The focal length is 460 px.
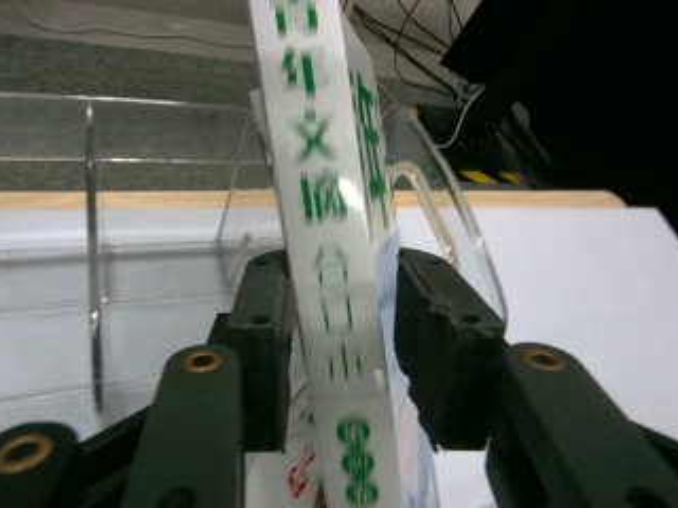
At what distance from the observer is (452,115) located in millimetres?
1649

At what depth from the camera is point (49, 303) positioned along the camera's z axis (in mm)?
269

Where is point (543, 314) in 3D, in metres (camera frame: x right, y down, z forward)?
(0.177, 0.053, 0.412)

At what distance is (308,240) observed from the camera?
0.092 metres

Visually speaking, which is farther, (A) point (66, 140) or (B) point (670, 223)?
(B) point (670, 223)

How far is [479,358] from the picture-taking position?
75mm

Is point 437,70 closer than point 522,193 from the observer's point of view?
No

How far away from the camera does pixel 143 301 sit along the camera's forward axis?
29.0 cm

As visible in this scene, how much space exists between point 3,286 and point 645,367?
0.506m

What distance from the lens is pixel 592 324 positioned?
428 mm

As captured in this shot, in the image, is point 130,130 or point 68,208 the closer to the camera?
point 130,130

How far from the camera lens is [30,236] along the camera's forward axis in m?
0.285

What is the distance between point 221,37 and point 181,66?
0.230 metres

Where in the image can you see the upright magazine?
(325, 212)

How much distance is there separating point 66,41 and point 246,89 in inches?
20.91

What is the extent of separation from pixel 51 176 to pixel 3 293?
0.936 meters

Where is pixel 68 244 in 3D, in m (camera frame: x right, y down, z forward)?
(-0.179, -0.006, 0.291)

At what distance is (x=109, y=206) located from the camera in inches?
12.66
